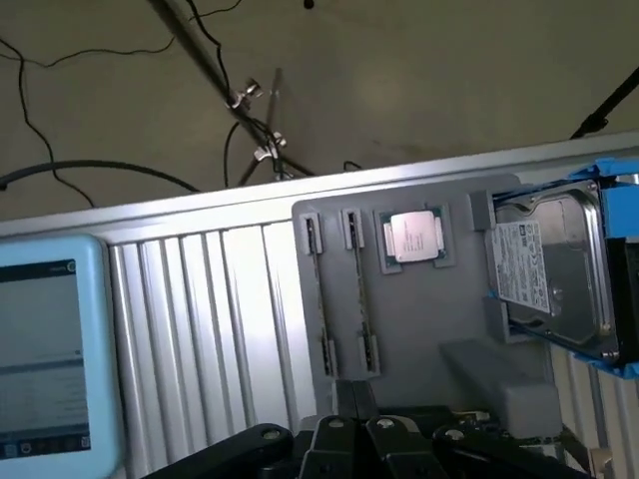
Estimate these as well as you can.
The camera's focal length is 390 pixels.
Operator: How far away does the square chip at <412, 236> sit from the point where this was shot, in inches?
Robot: 13.4 inches
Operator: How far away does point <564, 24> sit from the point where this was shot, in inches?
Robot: 48.1 inches
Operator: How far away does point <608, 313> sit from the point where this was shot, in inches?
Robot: 8.0 inches
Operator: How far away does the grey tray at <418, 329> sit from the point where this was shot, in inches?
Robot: 13.8 inches
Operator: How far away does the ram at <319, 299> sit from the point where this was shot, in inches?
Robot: 13.4 inches
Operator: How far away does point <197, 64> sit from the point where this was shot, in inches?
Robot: 16.4 inches
